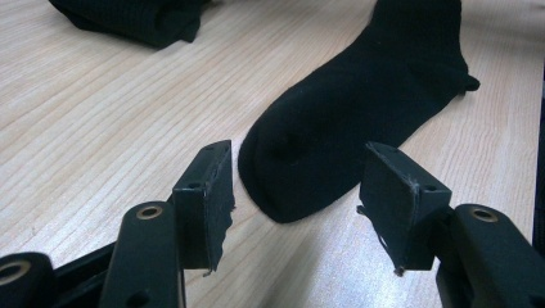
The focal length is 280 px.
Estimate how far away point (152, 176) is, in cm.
13.2
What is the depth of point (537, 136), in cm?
18.2
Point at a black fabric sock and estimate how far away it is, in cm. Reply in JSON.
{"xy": [156, 22], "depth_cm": 17.0}
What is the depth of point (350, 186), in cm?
14.1
